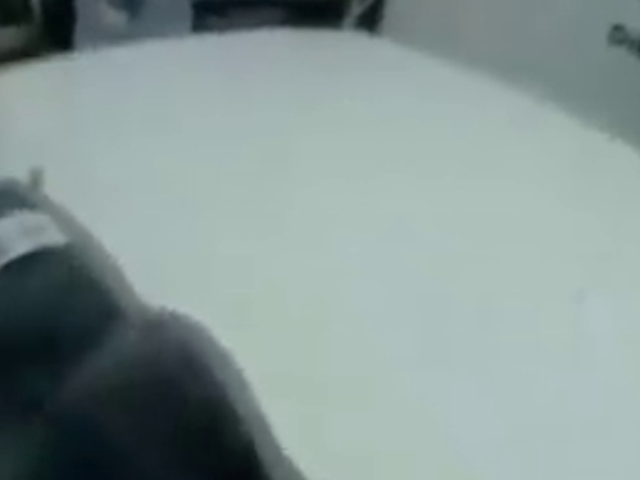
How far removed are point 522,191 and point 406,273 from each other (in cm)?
20.8

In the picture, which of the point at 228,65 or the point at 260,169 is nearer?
the point at 260,169

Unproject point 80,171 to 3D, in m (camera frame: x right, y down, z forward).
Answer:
(-0.169, -0.055, 0.348)

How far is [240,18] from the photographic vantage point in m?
2.215

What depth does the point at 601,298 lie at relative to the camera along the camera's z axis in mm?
319

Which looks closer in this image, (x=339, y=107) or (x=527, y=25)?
(x=339, y=107)

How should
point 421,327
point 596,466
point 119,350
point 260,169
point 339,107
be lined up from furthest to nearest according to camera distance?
1. point 339,107
2. point 260,169
3. point 421,327
4. point 596,466
5. point 119,350

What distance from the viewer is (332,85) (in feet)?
2.043

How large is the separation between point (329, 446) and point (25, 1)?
461.6 cm

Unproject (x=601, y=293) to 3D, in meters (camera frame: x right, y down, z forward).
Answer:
(0.195, 0.028, 0.325)

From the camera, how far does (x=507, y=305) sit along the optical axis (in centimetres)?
28.9

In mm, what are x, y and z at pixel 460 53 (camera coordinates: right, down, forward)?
(724, -997, 2551)

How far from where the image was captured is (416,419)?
20.7 centimetres

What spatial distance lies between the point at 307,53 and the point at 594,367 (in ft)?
2.137

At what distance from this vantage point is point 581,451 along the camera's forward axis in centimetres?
20.4

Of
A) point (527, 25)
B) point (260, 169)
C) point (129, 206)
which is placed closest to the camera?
point (129, 206)

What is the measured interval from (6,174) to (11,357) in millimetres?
229

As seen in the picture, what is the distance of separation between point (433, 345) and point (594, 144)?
58.5 cm

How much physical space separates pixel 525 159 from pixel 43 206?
0.461m

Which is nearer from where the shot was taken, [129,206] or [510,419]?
[510,419]

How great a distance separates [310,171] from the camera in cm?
39.2

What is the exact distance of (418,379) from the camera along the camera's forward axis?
0.226 metres

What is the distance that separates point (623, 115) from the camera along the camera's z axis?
7.018 ft
